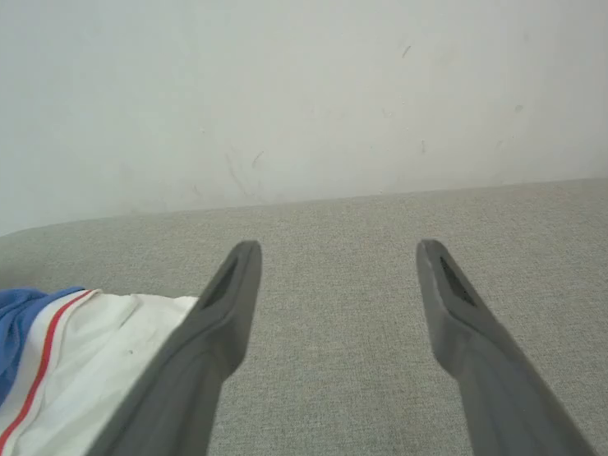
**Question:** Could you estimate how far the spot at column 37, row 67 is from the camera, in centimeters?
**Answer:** 50.3 cm.

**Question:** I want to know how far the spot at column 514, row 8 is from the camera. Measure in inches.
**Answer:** 17.1 in.

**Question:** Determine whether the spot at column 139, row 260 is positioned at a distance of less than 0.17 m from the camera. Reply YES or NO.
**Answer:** NO.

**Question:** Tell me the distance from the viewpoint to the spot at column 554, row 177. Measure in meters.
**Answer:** 0.558 m.

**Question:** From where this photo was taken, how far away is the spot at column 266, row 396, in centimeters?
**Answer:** 24.5 cm.

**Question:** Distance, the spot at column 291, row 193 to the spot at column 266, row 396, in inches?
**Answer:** 15.0 in.

